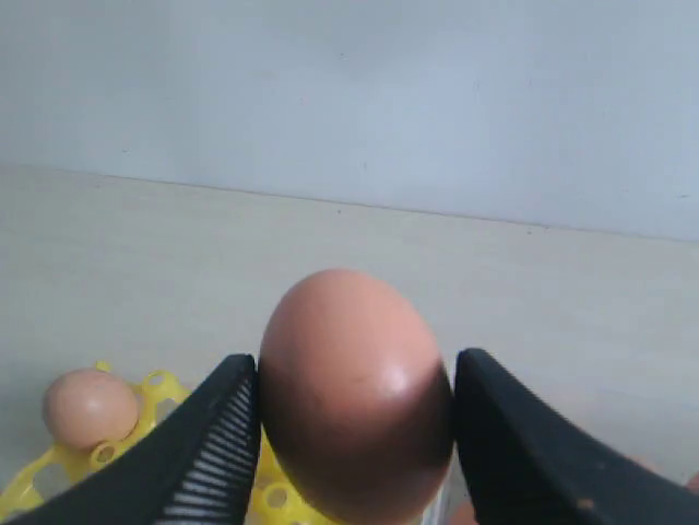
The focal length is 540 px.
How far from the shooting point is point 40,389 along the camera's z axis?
375 millimetres

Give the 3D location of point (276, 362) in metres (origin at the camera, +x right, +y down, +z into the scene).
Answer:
(-0.014, 0.025, 0.110)

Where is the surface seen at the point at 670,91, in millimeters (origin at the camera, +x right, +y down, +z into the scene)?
(211, -99, 356)

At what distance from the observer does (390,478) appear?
10.0cm

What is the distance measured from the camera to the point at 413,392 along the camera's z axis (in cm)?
10.3

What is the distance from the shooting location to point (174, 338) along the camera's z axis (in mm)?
400

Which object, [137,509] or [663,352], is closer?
[137,509]

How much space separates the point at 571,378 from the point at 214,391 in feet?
1.022

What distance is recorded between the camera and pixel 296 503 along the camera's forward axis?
0.264m

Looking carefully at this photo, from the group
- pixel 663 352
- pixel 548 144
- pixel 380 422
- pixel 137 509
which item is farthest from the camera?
pixel 548 144

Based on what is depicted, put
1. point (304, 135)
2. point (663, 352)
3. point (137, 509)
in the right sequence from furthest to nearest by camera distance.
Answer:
point (304, 135) → point (663, 352) → point (137, 509)

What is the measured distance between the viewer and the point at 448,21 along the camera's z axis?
37.1 cm

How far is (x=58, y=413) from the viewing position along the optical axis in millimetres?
289

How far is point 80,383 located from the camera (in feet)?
0.962

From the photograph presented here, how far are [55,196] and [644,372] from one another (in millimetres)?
539

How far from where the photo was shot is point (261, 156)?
1.622ft

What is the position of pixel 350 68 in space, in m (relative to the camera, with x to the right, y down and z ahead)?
(0.002, -0.133, 0.413)

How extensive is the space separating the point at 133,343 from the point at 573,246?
13.87 inches

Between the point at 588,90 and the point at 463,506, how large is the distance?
0.914 ft

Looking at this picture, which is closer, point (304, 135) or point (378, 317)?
point (378, 317)

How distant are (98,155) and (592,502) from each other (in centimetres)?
57.8

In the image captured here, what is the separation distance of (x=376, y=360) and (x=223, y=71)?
39.5 cm

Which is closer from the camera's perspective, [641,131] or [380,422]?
[380,422]
